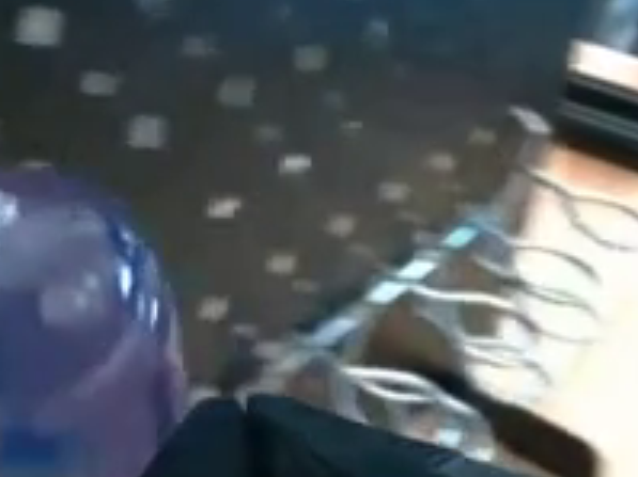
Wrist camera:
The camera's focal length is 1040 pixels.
(1) distance from the point at x=174, y=100 to the point at x=456, y=177?
A. 85 mm
B. 140 mm
Solution: B. 140 mm
(2) Which is farther from the spot the photo was taken from, the point at x=286, y=113 or the point at x=174, y=100?
A. the point at x=174, y=100
B. the point at x=286, y=113
Solution: B. the point at x=286, y=113
(3) Is the point at x=456, y=177 out past 200 mm from the camera?
A. Yes
B. No
Solution: A. Yes
(4) Give the range difference of the point at x=386, y=46 relative to the point at x=248, y=408.
A. 133 mm
B. 965 mm
C. 258 mm
D. 499 mm
Solution: A. 133 mm
(5) what is distance of the point at x=572, y=267 to the camera
A. 529 mm
B. 120 mm
C. 57 mm
D. 252 mm
Solution: A. 529 mm
